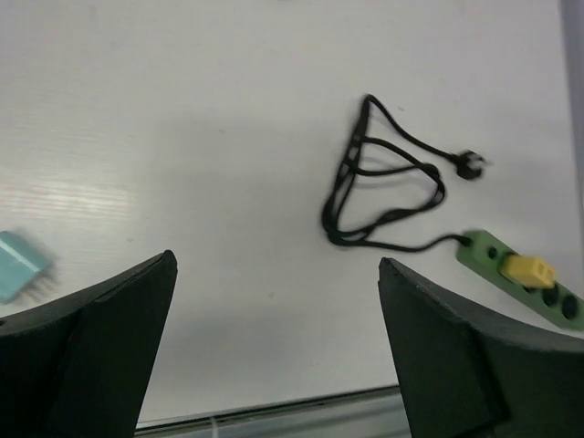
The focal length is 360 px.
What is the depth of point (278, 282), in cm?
38.1
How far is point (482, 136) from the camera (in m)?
0.526
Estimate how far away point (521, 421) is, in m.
0.062
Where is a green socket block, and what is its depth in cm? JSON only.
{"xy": [557, 305], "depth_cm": 50.6}
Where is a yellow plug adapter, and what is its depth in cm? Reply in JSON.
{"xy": [527, 271], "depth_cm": 43.0}
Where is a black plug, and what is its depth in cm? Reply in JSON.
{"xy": [469, 163], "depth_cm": 48.4}
